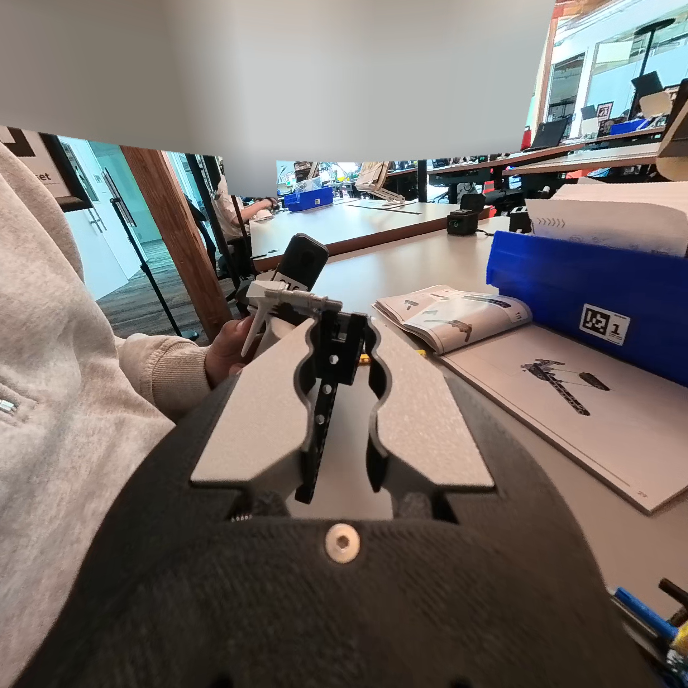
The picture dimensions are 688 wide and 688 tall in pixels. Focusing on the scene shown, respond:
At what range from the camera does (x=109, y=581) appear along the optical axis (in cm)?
4.8

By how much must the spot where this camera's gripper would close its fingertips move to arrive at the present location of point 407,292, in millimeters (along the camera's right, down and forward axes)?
(109, -74, 343)

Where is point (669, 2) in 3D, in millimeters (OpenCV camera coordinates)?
(4333, -4538, 3838)

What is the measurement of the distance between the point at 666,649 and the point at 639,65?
278.02 inches

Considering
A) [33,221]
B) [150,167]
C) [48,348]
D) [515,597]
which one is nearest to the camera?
[515,597]

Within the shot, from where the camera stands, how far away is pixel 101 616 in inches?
1.76

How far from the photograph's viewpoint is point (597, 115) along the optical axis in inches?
183.72

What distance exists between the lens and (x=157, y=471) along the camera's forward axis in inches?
2.57

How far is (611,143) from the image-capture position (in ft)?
11.33

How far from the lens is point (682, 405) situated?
216 millimetres

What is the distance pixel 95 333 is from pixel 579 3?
25.465ft

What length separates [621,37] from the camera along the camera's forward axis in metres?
4.32

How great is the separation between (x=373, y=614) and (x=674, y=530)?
0.22 meters

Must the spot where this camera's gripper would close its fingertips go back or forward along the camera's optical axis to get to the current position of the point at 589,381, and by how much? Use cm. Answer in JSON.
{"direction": "forward", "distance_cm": 9.9}

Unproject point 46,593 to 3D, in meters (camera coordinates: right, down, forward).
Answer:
(-0.135, 0.113, 0.131)

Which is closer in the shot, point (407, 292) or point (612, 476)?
point (612, 476)

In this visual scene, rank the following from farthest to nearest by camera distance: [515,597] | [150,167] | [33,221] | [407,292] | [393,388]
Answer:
[150,167] → [407,292] → [33,221] → [393,388] → [515,597]

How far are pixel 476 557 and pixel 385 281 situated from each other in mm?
540

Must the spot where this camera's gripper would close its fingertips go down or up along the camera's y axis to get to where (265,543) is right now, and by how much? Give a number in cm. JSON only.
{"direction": "down", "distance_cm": 4.9}

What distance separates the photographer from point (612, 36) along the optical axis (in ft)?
14.41

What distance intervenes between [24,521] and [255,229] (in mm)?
1419

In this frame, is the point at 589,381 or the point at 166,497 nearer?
the point at 166,497

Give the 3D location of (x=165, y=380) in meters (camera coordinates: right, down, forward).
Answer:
(-0.178, 0.036, 0.287)

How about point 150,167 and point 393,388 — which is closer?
point 393,388

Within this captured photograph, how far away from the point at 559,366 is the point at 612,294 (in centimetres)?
7.6

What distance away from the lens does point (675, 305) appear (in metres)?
0.22

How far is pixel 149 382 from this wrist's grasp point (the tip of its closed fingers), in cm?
24.1
